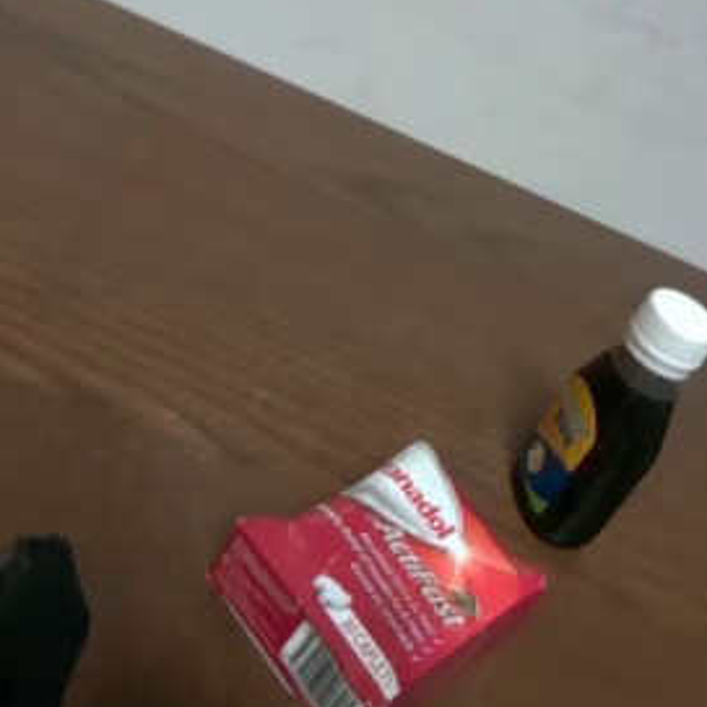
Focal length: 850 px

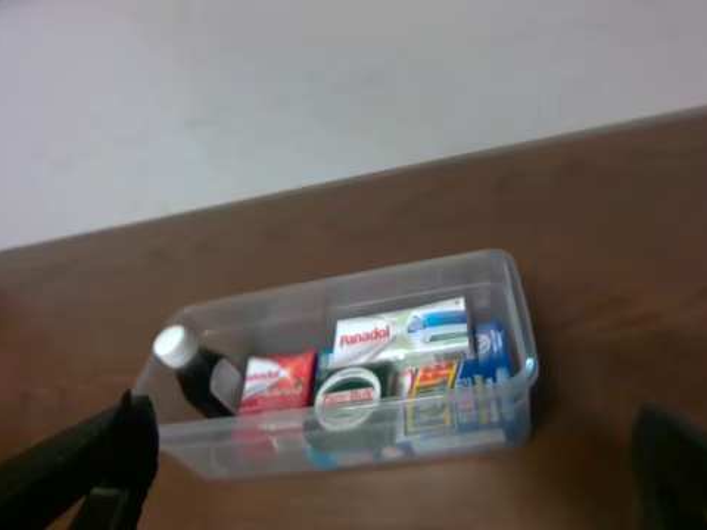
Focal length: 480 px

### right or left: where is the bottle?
Left.

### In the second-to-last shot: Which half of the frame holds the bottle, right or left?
Right.

